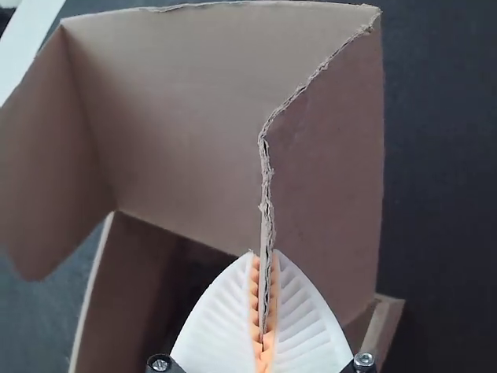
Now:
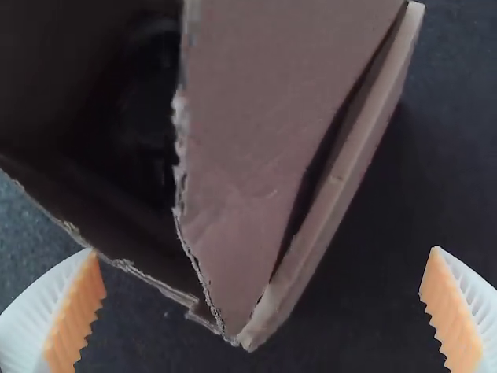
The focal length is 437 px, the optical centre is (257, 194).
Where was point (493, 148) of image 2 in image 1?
[483, 346]
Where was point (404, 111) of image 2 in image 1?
[408, 330]
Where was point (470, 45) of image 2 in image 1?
[473, 249]
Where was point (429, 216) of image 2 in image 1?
out of view
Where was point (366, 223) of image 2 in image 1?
out of view
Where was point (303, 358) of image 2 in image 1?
out of view
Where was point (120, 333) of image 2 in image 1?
out of view
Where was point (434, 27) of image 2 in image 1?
[440, 238]
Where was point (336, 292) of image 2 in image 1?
out of view
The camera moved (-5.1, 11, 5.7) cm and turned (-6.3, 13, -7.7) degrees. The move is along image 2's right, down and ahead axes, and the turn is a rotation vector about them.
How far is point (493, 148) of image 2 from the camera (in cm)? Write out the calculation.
Same point in image 1: (483, 346)
Lens distortion: too large to triangulate
Estimated depth ≈ 20.2 cm
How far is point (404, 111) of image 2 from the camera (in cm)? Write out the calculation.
Same point in image 1: (408, 330)
Lens distortion: too large to triangulate
Estimated depth ≈ 21.5 cm
